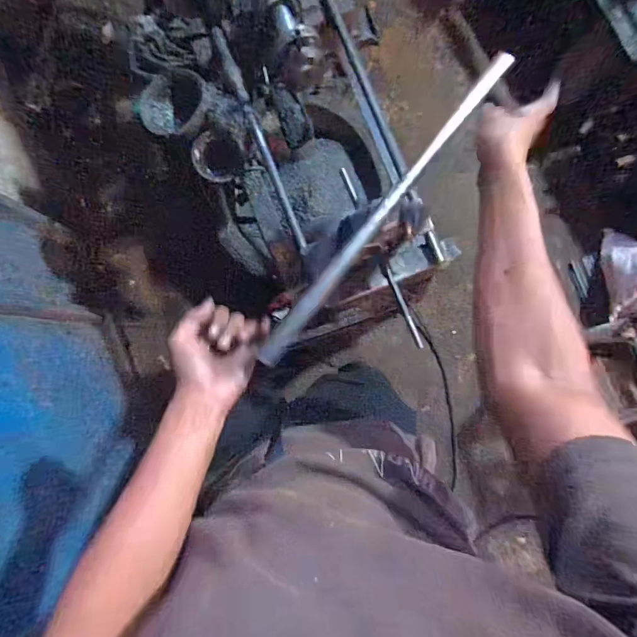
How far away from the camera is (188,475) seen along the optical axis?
1.283ft

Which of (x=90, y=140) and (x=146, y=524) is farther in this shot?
(x=90, y=140)

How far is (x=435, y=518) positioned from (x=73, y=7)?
1.88 meters

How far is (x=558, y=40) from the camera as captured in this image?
142.6 cm

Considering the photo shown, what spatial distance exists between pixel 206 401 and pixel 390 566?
0.23 m

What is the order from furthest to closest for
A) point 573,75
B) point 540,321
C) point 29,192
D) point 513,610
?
point 573,75, point 29,192, point 540,321, point 513,610

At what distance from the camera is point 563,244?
1351 mm

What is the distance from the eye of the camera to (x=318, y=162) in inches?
46.34

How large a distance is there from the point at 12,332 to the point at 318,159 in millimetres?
886

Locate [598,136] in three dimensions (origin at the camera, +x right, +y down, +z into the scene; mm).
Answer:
(925, -603, 1322)

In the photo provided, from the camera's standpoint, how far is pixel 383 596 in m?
0.26

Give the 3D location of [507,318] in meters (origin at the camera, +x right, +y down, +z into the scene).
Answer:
(0.172, 0.000, 0.363)

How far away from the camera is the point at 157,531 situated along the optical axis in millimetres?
364

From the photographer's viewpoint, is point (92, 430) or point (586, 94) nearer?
point (92, 430)

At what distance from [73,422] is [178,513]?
702 millimetres

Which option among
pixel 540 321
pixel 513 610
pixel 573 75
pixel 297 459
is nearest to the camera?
pixel 513 610

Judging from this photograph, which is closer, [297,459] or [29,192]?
[297,459]

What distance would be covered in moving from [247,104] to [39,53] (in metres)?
1.20

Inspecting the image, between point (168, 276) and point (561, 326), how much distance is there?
1.27 metres

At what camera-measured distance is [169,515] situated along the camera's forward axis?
372 millimetres

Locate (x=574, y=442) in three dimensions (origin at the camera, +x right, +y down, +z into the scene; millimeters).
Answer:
(170, 82, 265)

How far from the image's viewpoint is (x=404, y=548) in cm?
29.2
